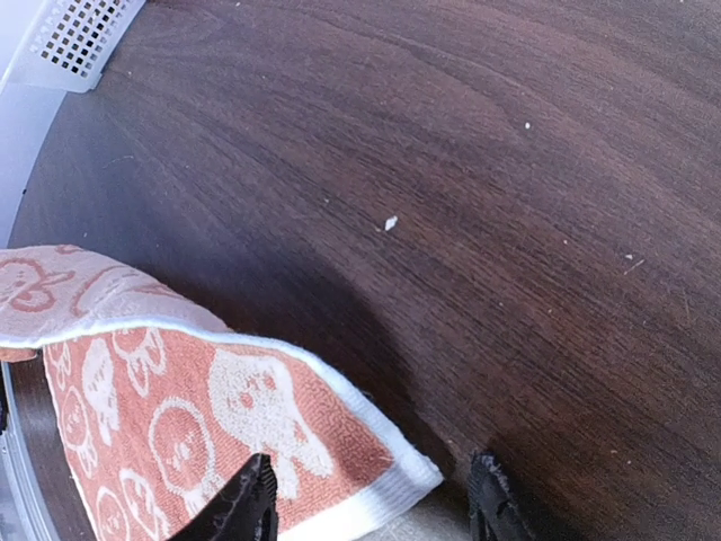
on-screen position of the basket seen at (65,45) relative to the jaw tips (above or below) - above
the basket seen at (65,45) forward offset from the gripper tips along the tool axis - 25.8 cm
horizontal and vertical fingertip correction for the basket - 30.3 cm left / 18.9 cm up
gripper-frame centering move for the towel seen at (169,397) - 9.2 cm left / 2.9 cm down
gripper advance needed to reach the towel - 5.4 cm
